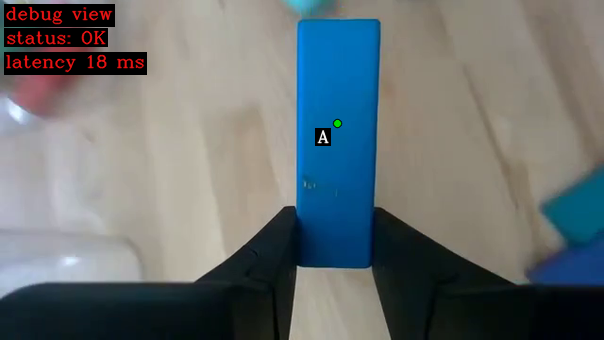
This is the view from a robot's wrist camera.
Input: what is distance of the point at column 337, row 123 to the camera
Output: 3.5 in.
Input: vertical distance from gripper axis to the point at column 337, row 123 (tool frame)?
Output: Up: 1.5 in.
